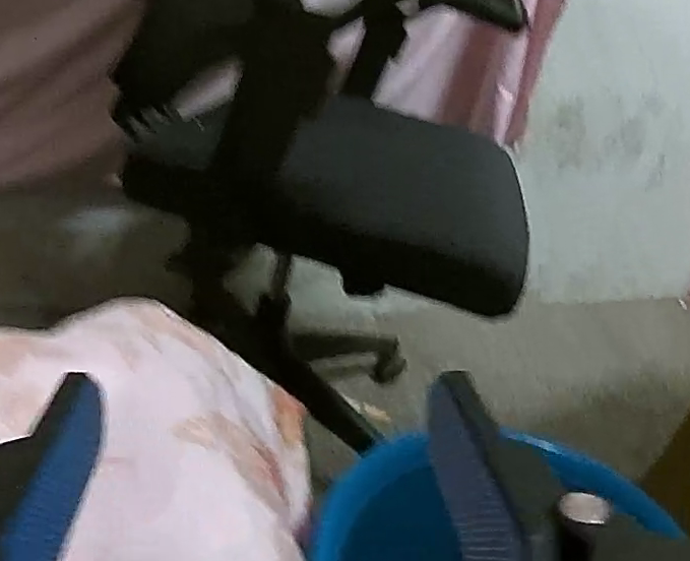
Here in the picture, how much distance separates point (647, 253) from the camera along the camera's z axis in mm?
1759

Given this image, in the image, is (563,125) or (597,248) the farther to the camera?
(597,248)

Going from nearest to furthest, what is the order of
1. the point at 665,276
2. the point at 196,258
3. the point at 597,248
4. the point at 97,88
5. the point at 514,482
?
the point at 514,482 → the point at 196,258 → the point at 97,88 → the point at 597,248 → the point at 665,276

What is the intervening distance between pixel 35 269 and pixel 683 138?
1.673 m

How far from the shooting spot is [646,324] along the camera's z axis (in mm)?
1755

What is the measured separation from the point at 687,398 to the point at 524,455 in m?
1.688

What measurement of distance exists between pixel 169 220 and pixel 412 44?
21.21 inches

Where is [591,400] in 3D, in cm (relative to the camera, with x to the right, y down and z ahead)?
(57.7, 28.4, 135.7)

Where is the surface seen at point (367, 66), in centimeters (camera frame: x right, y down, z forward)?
(4.0, -33.0, 93.2)

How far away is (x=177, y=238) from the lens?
1112 mm

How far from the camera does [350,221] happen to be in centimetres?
52.3

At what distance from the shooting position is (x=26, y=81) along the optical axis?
79.8 cm

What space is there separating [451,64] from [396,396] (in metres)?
0.629

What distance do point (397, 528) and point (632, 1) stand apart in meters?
1.341

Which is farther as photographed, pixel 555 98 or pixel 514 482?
pixel 555 98

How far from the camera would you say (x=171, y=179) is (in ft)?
1.841

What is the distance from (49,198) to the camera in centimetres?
97.7

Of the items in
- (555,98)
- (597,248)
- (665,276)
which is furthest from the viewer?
(665,276)

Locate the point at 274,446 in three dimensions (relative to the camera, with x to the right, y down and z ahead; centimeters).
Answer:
(-3.7, 9.1, 33.2)

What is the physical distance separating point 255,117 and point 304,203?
9.0 cm

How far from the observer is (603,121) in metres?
1.402

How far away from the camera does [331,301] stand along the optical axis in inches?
51.72
